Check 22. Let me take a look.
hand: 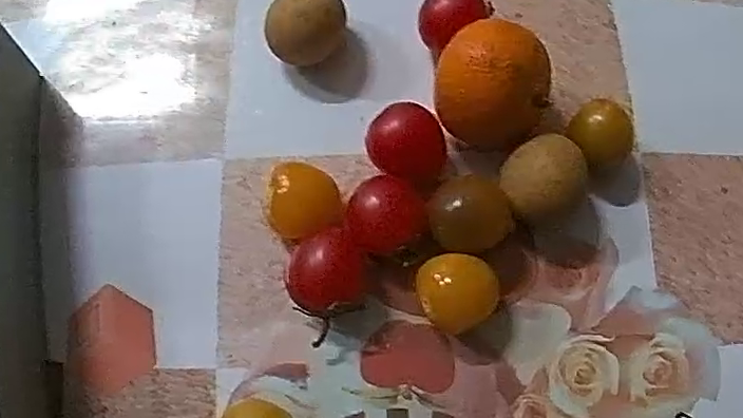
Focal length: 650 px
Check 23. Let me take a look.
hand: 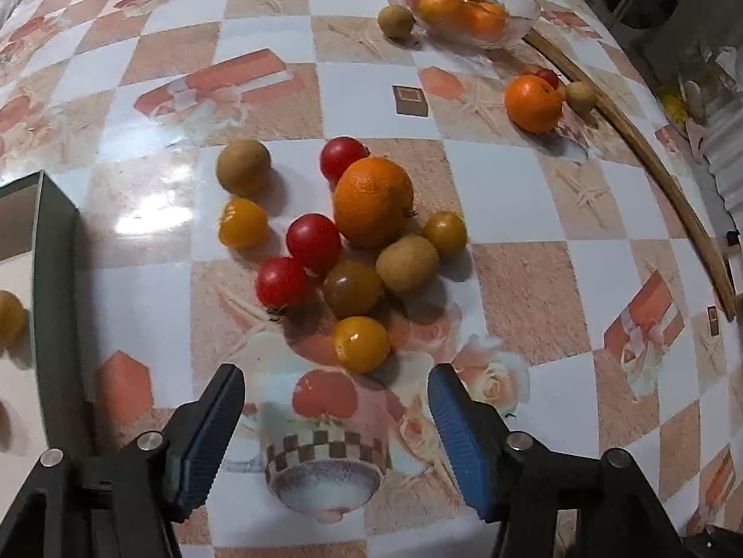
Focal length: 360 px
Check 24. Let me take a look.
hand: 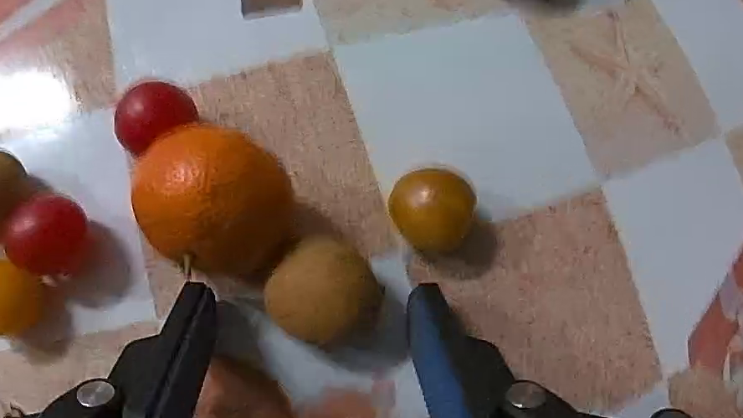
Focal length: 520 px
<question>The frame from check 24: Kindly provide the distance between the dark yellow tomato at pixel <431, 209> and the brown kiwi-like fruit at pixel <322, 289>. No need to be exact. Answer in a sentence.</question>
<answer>Between the dark yellow tomato at pixel <431, 209> and the brown kiwi-like fruit at pixel <322, 289>, the distance is 3 cm.</answer>
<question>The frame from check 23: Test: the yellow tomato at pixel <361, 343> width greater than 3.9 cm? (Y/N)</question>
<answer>N</answer>
